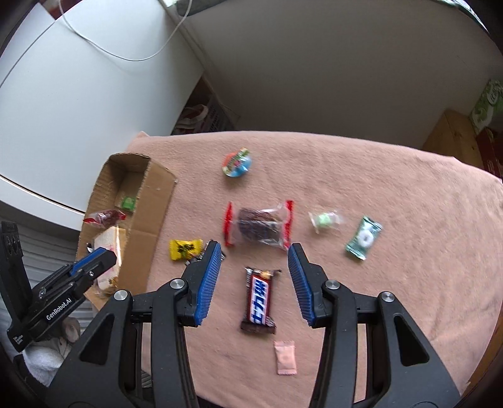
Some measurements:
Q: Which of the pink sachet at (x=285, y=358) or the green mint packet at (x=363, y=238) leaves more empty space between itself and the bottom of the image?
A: the green mint packet
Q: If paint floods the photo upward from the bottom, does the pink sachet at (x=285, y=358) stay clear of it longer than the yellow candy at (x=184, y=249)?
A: no
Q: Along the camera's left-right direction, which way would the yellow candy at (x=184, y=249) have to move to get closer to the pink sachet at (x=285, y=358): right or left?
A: right
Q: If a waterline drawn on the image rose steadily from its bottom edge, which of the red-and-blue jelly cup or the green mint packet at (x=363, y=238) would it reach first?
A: the green mint packet
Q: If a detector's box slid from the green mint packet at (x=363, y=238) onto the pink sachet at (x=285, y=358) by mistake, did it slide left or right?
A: left
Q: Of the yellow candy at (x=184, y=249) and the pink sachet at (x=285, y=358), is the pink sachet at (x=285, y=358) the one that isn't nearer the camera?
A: no
